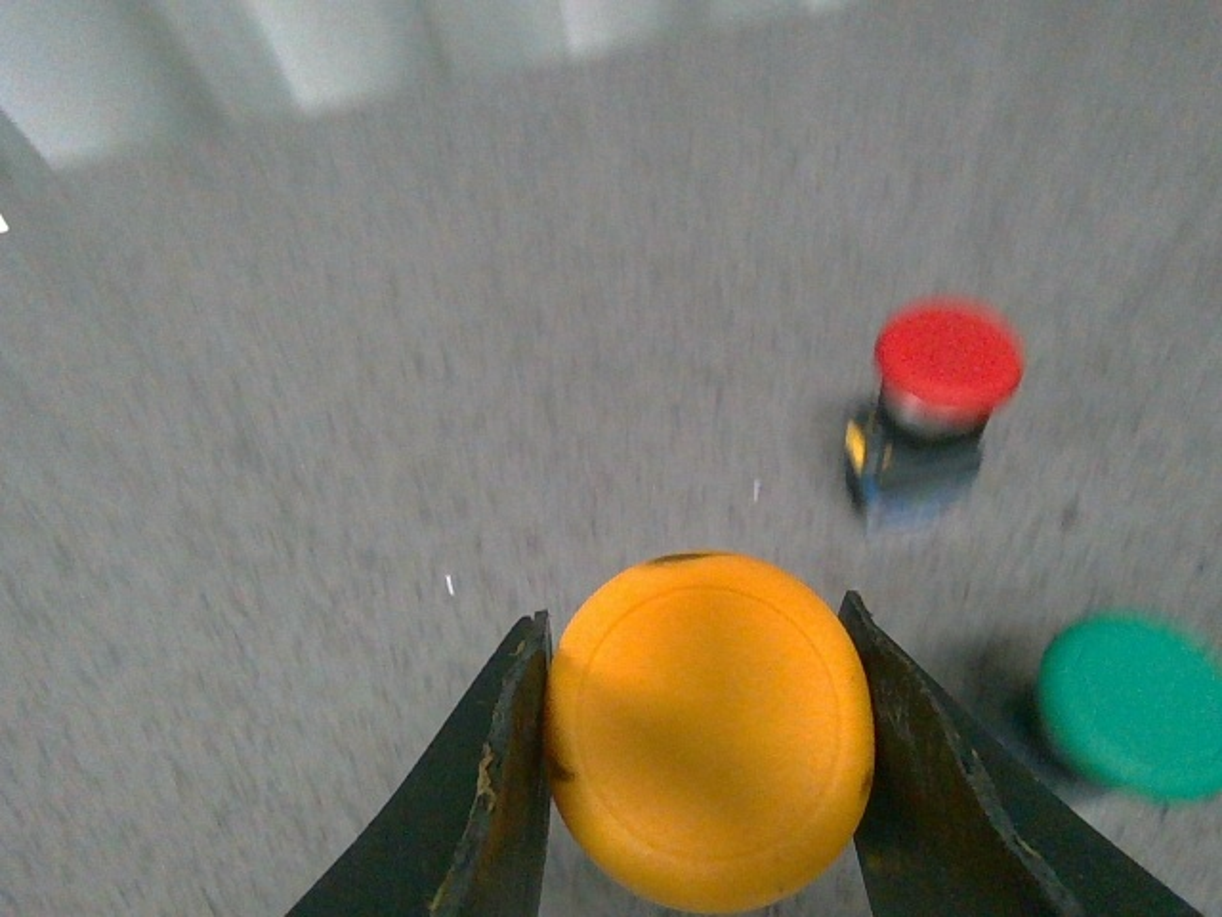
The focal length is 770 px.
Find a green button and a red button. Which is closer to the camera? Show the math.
Green button: at (1131, 686), depth ~ 15.2 cm
Red button: at (948, 354), depth ~ 20.0 cm
Comparison: 15.2 < 20.0
Closer to the camera: green button
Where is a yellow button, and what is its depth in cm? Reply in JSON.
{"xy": [711, 726], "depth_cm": 8.2}
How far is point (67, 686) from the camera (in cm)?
26.0
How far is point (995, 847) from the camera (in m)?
0.06
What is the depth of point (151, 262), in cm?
38.4
